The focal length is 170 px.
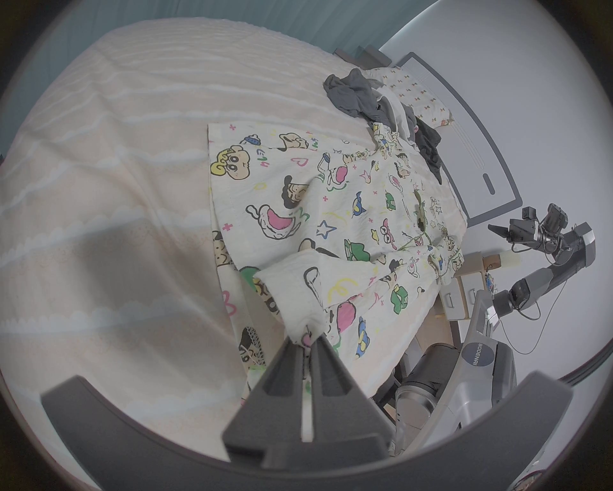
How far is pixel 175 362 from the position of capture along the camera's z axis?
88 millimetres

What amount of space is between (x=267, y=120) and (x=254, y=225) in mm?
179

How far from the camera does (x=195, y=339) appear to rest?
0.102 metres

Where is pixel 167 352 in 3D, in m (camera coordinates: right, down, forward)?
(-0.104, 0.080, 0.088)

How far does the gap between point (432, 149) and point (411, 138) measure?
0.178 metres

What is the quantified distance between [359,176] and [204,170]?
0.686 ft

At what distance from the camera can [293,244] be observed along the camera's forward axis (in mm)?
143

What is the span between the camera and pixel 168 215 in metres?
0.111

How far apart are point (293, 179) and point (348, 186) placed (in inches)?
3.28

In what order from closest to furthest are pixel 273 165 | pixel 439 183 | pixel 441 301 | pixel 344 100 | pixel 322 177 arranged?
pixel 273 165, pixel 322 177, pixel 344 100, pixel 439 183, pixel 441 301

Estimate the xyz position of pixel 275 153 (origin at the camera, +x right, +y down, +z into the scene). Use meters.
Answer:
(-0.037, -0.111, 0.184)

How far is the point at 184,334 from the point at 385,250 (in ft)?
0.828

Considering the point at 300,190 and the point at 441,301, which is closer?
the point at 300,190

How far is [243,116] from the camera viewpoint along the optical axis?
187 millimetres

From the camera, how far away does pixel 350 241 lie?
19.1cm

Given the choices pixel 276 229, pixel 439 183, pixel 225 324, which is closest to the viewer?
pixel 225 324

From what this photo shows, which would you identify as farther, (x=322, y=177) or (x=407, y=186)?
(x=407, y=186)

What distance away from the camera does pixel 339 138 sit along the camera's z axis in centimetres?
28.7

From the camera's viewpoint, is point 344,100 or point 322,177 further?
point 344,100

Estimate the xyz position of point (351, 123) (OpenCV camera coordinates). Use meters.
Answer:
(0.115, -0.302, 0.348)

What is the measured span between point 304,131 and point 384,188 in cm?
18.1

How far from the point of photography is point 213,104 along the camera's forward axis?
6.63 inches

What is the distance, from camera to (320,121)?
0.900ft
